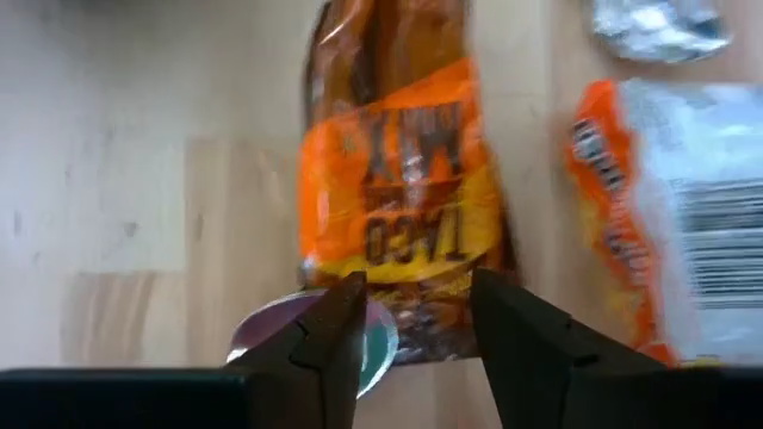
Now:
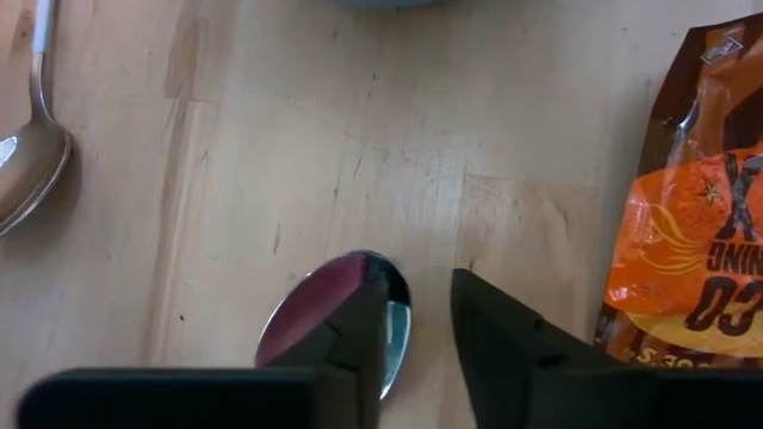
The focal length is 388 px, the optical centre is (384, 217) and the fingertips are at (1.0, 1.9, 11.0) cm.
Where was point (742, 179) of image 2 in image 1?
[376, 129]
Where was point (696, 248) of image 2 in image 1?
[350, 194]
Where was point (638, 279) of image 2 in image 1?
[317, 229]
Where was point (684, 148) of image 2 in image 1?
[322, 108]
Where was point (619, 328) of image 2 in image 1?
[315, 275]
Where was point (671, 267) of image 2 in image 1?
[337, 213]
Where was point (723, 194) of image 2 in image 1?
[361, 145]
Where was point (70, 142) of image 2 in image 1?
out of view
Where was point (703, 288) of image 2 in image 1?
[366, 229]
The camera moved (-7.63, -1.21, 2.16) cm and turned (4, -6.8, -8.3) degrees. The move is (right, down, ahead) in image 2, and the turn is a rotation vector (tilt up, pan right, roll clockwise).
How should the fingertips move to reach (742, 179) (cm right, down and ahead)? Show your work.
Same point in image 1: (376, 129)
Lens distortion: small
Corrected for the turn = (376, 129) rotated by (-4, 6.8, 8.3) degrees = (433, 160)
Disparity in x = 433 - 742 = -309 px
Pixels from centre = 433 - 384 = 49 px
Depth = (focal length * move right - pixels from centre * move ahead) / disparity = (388 * (-7.63) - 49 * 2.16) / (-309) = (-2960.44 - 105.84) / (-309) = -3066.28 / (-309) = 9.9 cm
Right of the camera = (x - centre x) * depth / focal length = (742 - 384) * 9.9 / 388 = 9.1 cm
Down from the camera = (y - centre y) * depth / focal length = (179 - 217) * 9.9 / 388 = -1.0 cm
Offset = (right, down, depth) - fingertips = (9.1, -1.0, 9.9) - (1.0, 1.9, 11.0) = (8.1, -2.9, -1.1) cm
Would the fingertips close on that exact spot? no
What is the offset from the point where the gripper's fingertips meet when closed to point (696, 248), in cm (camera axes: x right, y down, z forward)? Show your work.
Same point in image 1: (350, 194)
Lens distortion: small
Corrected for the turn = (350, 194) rotated by (-4, 6.8, 8.3) degrees = (398, 220)
Disparity in x = 398 - 696 = -298 px
Pixels from centre = 398 - 384 = 14 px
Depth = (focal length * move right - pixels from centre * move ahead) / disparity = (388 * (-7.63) - 14 * 2.16) / (-298) = (-2960.44 - 30.24) / (-298) = -2990.68 / (-298) = 10.0 cm
Right of the camera ~ 8.2 cm
Down from the camera ~ 0.8 cm
Offset = (right, down, depth) - fingertips = (8.2, 0.8, 10.0) - (1.0, 1.9, 11.0) = (7.2, -1.1, -1.0) cm
Would the fingertips close on that exact spot? no
